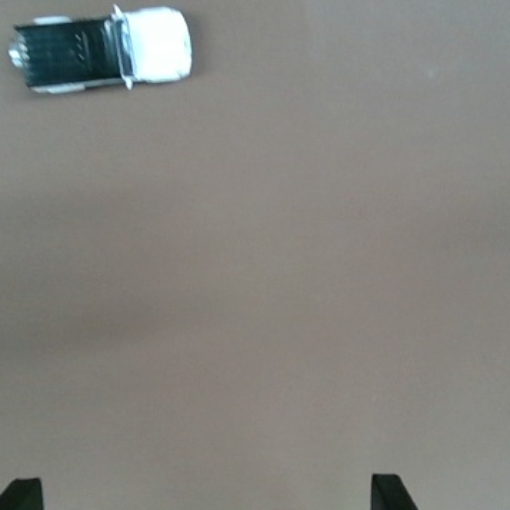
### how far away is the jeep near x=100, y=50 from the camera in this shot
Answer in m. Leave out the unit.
0.416

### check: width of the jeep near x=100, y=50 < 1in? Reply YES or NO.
NO

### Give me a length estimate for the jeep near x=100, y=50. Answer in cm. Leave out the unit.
13.5

